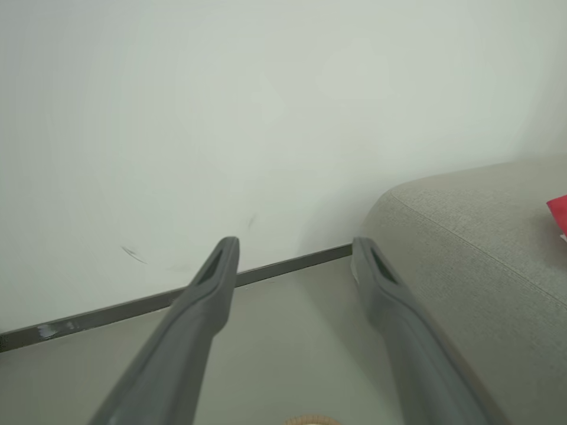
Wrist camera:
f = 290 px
> Need depth of the spot at (268,336) from the camera. Measure in cm. A rough figure will do.
69
> Say whether the spot at (147,319) sits closer to the lens than the spot at (71,107) does.
No
> Is the spot at (472,293) farther from the camera than the spot at (32,123)?
No
> the depth at the spot at (518,333) in cm? A rough figure will do.
36
> Depth to the spot at (338,211), please. Measure in cm. A rough figure will do.
84
> The spot at (268,336) is how far from the spot at (472,293) in cm? A rough figure will do.
46
